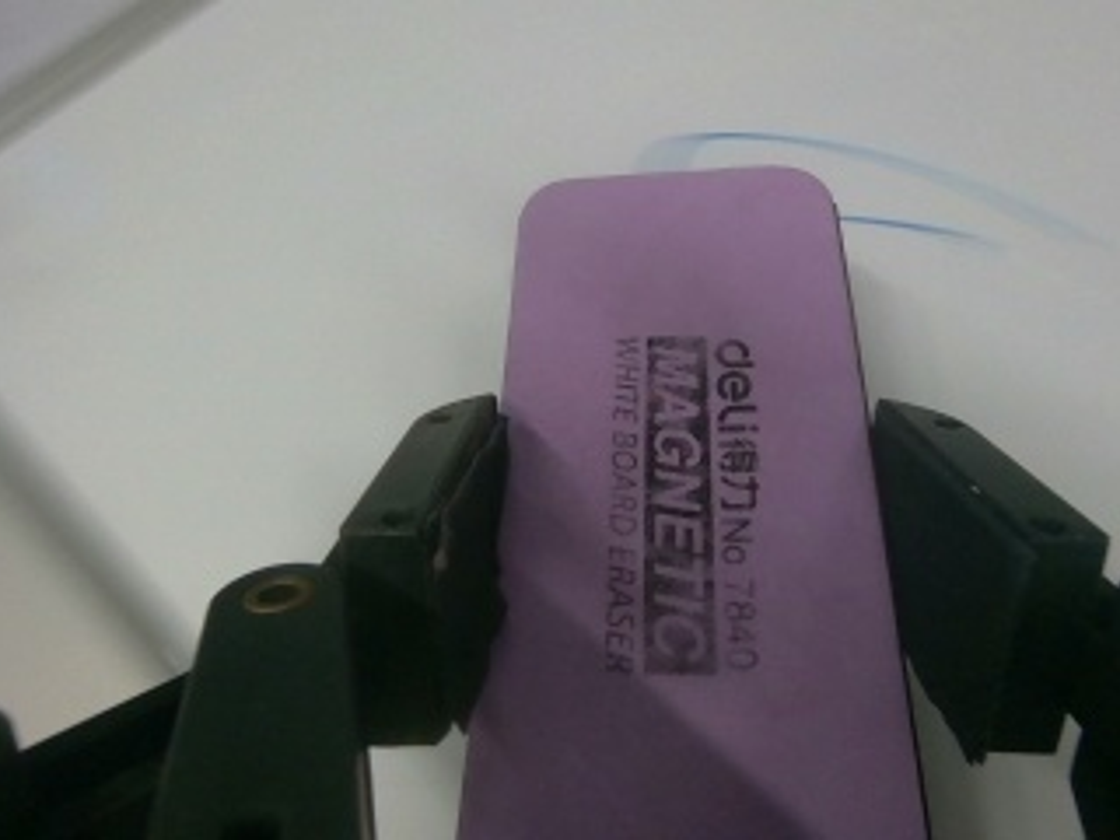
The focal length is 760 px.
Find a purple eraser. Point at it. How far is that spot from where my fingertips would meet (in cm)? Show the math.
Where the fingertips would meet: at (668, 464), depth ≈ 11.2 cm
Purple eraser: at (694, 708), depth ≈ 7.7 cm
Forward = object depth - fingertip depth = 7.7 - 11.2 = -3.5 cm
Right of the fingertips ≈ 0.0 cm
Down from the fingertips ≈ 2.3 cm
Straight-line distance = √(forward² + right² + down²) = √((-3.5)² + 0.0² + 2.3²) = 4.2 cm
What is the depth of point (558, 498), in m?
0.087
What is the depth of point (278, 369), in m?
0.150
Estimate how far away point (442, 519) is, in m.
0.070
